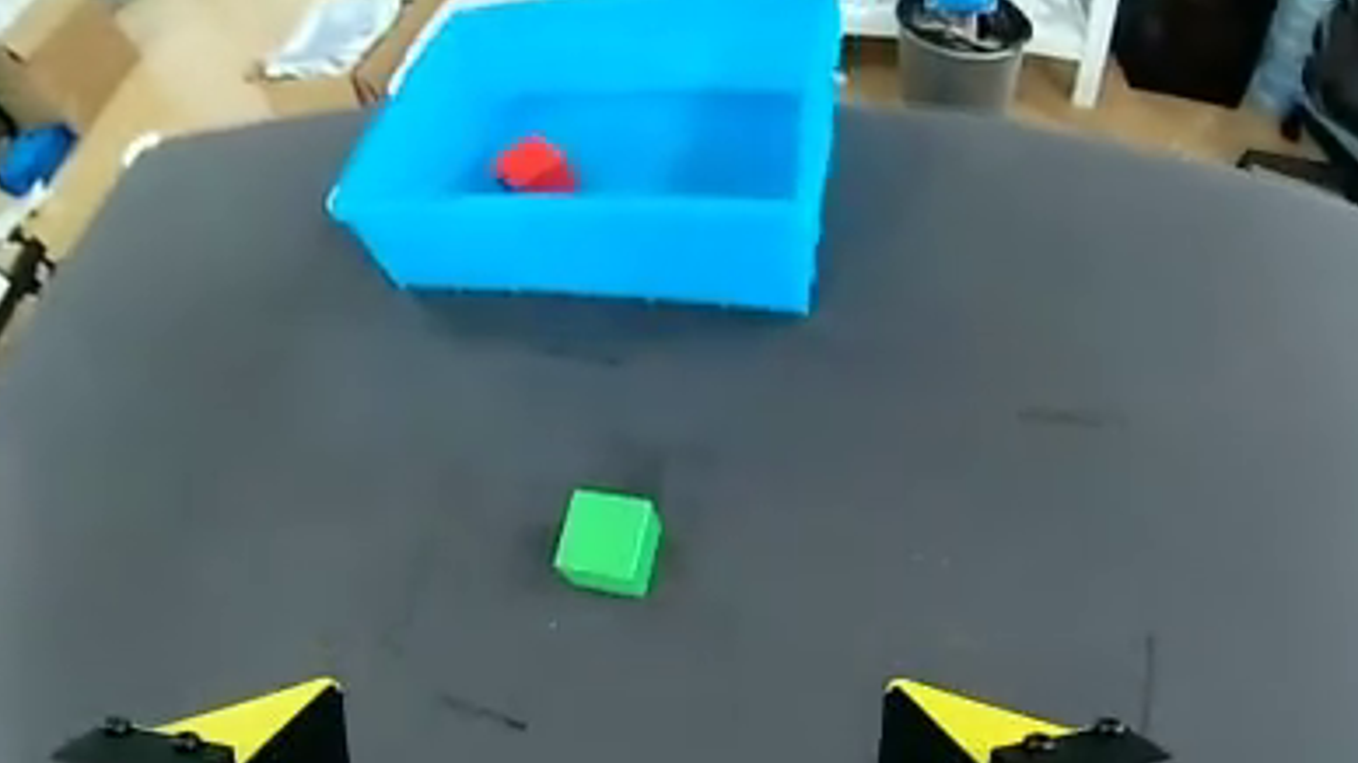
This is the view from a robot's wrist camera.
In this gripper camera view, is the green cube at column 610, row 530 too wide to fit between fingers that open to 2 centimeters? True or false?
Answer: True
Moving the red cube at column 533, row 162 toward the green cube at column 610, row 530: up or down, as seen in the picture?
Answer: Down
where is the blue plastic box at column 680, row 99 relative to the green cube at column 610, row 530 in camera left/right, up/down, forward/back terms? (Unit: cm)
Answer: 3.2 centimeters to the right, 22.3 centimeters up and 12.9 centimeters forward
